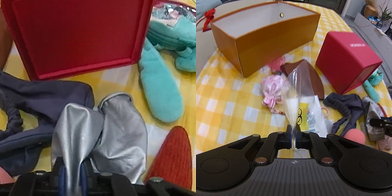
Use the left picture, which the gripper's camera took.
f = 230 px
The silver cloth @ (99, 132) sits 15.6 cm from the camera.
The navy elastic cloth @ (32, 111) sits 19.3 cm from the camera.
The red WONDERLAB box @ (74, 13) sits 16.2 cm from the camera.
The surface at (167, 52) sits 25.1 cm from the camera.
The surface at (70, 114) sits 14.9 cm from the camera.
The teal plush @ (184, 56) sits 23.4 cm from the camera.
